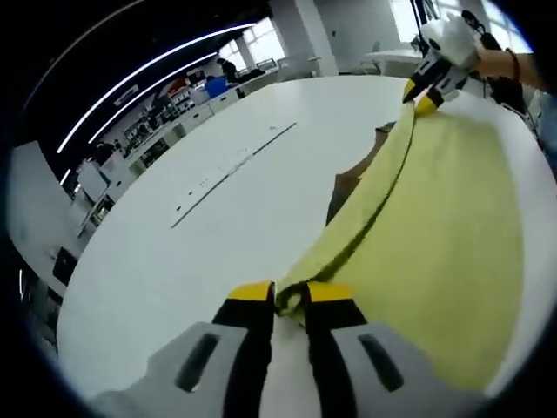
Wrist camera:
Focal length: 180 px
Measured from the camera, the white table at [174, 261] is nineteen centimetres away.
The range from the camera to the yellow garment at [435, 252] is ten centimetres.
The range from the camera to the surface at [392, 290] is ten centimetres.
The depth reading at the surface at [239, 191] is twenty-four centimetres.
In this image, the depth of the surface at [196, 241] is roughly twenty centimetres.
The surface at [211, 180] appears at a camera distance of twenty-nine centimetres.
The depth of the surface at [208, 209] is twenty-four centimetres.
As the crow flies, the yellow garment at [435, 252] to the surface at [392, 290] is five centimetres.
